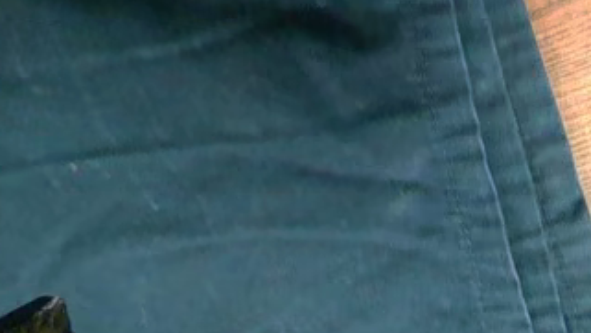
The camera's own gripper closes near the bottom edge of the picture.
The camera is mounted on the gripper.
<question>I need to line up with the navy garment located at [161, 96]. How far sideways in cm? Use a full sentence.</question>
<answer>The arm's lateral step to align the jaws with the navy garment located at [161, 96] is 5.5 cm to the left.</answer>
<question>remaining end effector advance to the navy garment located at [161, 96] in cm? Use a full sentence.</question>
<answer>The forward distance from the fingertips along the approach axis to the navy garment located at [161, 96] is 8.8 cm.</answer>
